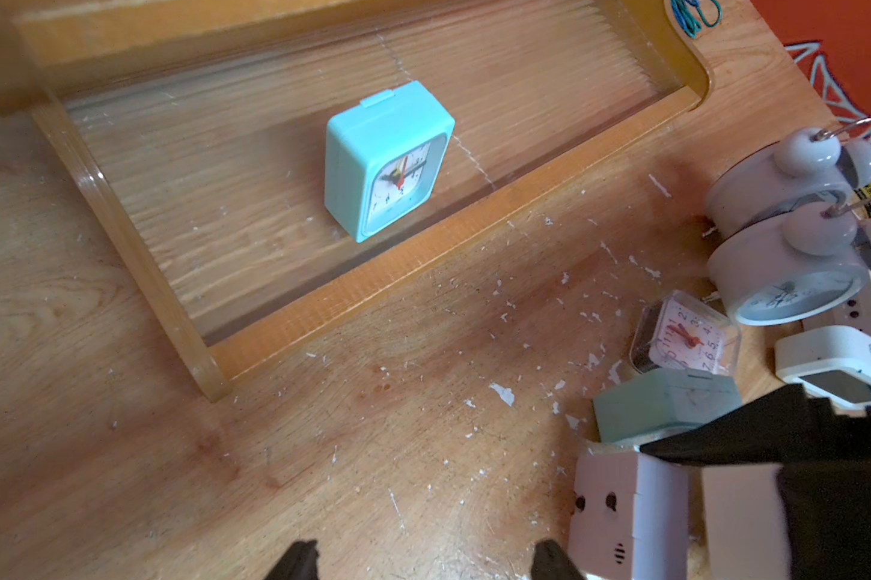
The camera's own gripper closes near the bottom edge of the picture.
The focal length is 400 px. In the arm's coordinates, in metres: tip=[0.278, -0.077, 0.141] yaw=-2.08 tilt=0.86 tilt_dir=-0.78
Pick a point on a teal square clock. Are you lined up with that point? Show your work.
Teal square clock: pixel (386, 140)
Spot straight below the gripper: (345, 519)
Error right in the image ≈ -0.002 m
Error up in the image ≈ 0.157 m
Image right, in the arm's axes = (cos(yaw), sin(yaw)) = (cos(-2.08), sin(-2.08)) = (-0.487, -0.873)
Image up, in the arm's axes = (-sin(yaw), cos(yaw)) = (0.873, -0.487)
Move = error right * image right + error up * image up = -0.002 * (-0.487, -0.873) + 0.157 * (0.873, -0.487) = (0.138, -0.075) m
Goal = tip + move = (0.278, -0.077) + (0.138, -0.075) = (0.416, -0.152) m
Length of the move = sqrt(0.138^2 + (-0.075)^2) = 0.157 m
Lined up (within 0.02 m)? 0.157 >= 0.02, so no
